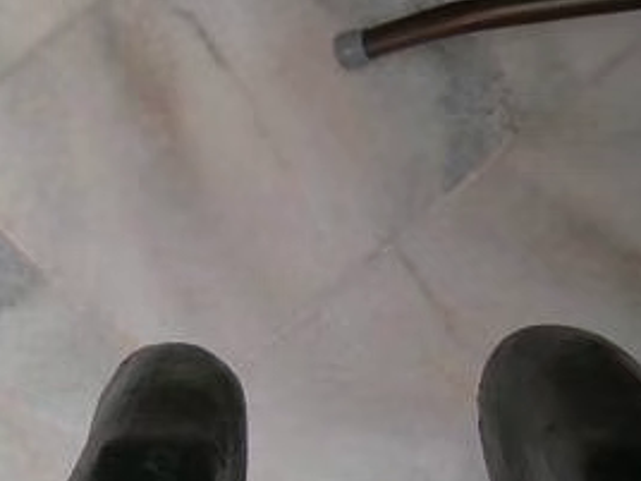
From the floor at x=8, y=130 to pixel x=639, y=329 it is 46.7 cm.
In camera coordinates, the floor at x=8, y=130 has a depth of 69.4 cm.
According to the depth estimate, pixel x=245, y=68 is 71.3 cm from the camera.
